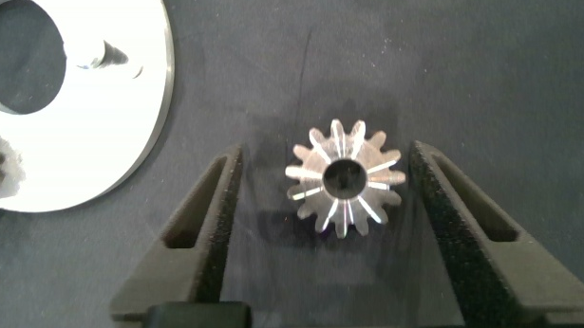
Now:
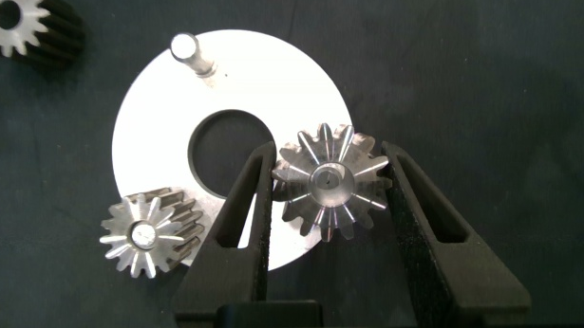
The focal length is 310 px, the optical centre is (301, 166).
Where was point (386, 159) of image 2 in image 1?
on the gripper
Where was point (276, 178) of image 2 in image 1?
on the gripper
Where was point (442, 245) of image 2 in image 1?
on the gripper
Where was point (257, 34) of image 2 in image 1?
out of view
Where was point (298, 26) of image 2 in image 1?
out of view
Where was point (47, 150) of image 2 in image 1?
out of view
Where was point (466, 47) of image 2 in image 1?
out of view
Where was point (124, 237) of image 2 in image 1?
out of view
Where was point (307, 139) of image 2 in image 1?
moved
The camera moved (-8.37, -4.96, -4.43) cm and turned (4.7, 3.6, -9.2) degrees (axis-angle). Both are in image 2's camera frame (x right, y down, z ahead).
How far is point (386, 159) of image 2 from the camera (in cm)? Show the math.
Match in image 1: it moves with the camera, so can't triangulate
Depth by eye ≈ 10.7 cm
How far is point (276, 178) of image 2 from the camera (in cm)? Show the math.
Match in image 1: it moves with the camera, so can't triangulate
Depth by eye ≈ 10.7 cm
